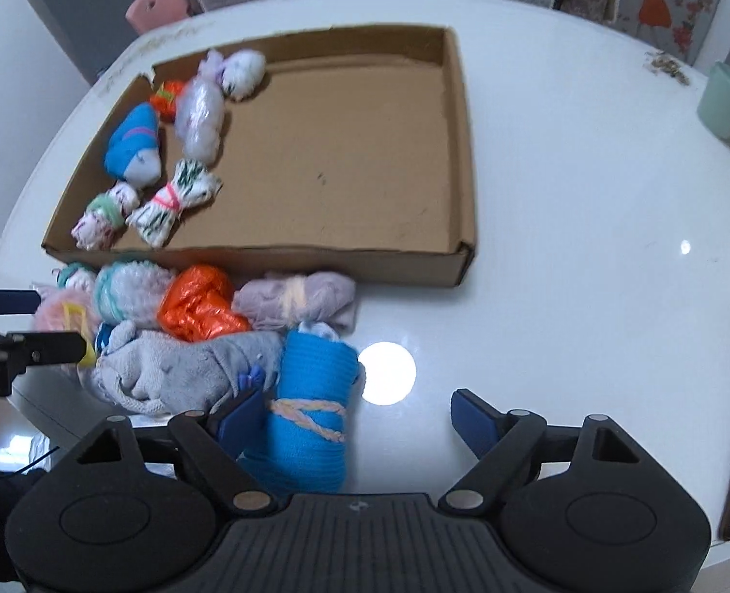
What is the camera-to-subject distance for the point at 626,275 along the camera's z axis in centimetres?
18.2

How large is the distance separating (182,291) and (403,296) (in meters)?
0.12

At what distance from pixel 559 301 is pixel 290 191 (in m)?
0.17

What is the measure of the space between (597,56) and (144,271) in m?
0.47

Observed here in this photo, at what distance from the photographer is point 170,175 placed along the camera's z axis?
0.801 feet

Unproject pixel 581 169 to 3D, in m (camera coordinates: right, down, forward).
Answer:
(0.151, -0.091, 0.211)

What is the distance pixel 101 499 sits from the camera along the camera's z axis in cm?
4.5

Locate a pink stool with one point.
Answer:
(154, 6)

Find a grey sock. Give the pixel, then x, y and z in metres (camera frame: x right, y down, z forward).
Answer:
[185, 369], at (-0.082, 0.033, 0.148)

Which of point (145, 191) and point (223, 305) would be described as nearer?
point (223, 305)

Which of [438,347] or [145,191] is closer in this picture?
[438,347]

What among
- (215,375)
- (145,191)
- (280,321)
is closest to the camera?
(215,375)

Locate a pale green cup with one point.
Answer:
(720,100)

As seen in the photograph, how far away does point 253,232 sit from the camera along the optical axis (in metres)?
0.21

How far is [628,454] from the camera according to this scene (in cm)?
6.3

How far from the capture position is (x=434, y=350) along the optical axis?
0.18 metres

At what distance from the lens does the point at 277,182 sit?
221 mm

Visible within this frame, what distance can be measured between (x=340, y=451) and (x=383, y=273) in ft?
0.30

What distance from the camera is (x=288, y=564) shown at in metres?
0.04

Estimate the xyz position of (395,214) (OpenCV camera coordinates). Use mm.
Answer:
(17, -46, 201)

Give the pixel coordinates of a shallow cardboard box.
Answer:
[464,166]
